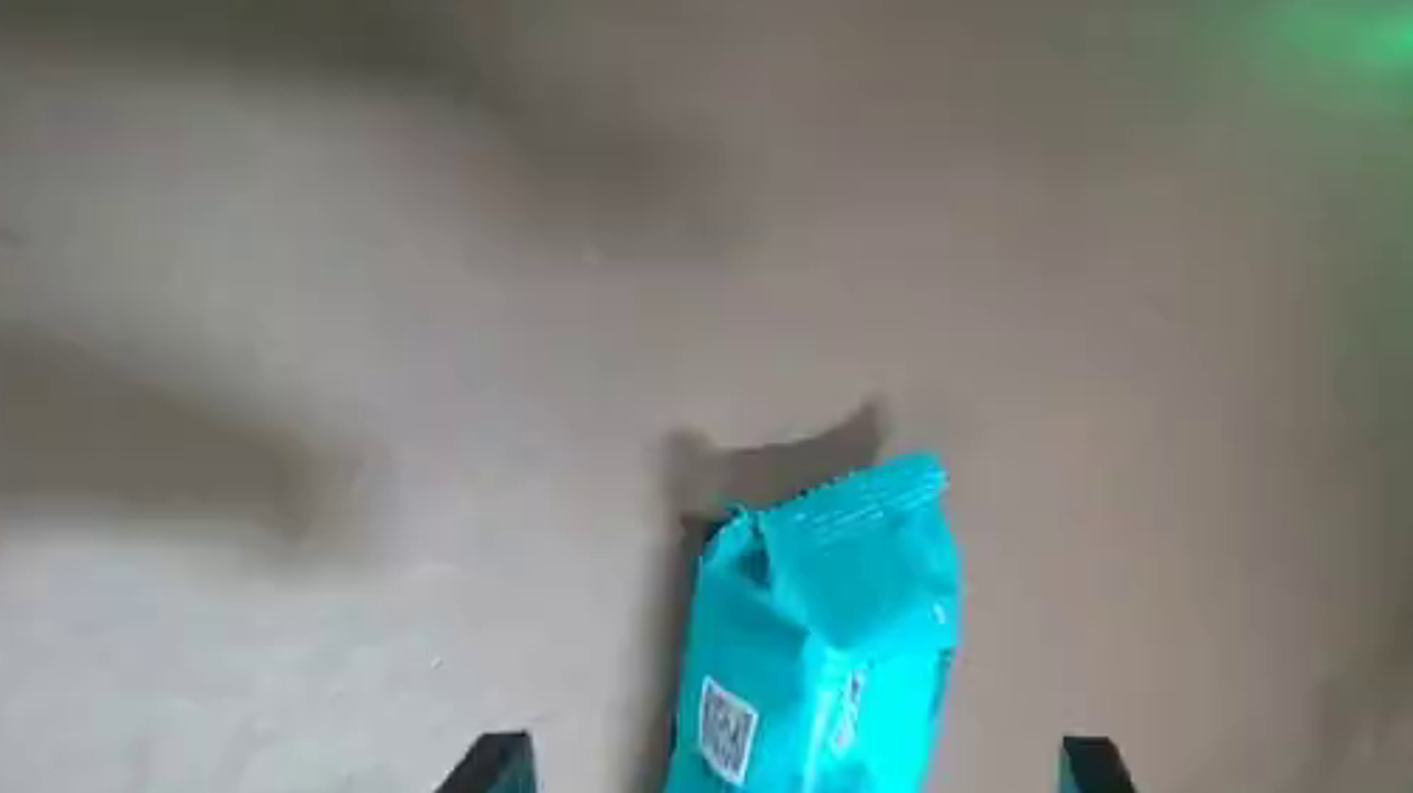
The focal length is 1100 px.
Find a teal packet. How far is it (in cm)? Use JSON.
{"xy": [824, 602], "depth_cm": 19.8}
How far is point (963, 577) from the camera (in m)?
0.270
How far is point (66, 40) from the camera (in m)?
0.125
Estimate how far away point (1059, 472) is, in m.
0.285
